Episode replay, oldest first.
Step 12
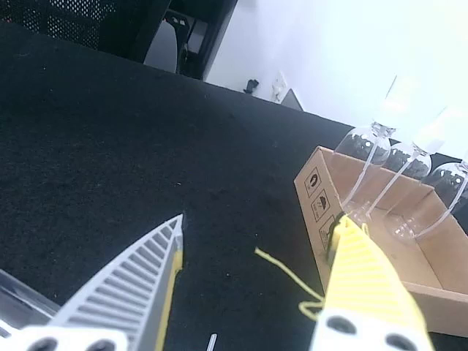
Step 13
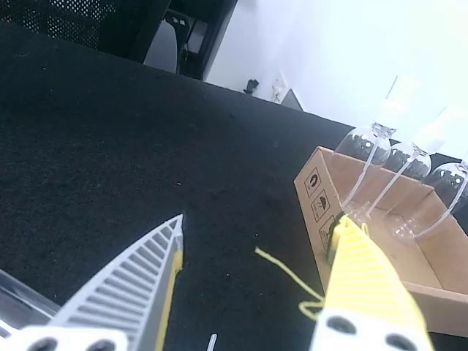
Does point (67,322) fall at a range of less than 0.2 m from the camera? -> yes
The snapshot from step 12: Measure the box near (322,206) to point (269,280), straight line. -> Looks like 0.093 m.
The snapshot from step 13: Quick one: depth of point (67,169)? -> Point (67,169) sits about 0.271 m away.
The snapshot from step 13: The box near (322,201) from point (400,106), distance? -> That's roughly 0.108 m.
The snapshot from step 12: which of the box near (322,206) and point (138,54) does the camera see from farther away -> It would be point (138,54).
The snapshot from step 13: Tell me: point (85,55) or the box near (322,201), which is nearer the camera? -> the box near (322,201)
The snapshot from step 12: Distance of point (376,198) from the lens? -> 0.370 m, roughly.
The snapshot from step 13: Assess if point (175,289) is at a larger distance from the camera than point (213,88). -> no
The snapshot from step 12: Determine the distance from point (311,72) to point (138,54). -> Close to 1.002 m.
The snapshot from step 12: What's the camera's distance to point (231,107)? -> Its depth is about 0.454 m.
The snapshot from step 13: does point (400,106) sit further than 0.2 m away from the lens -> yes
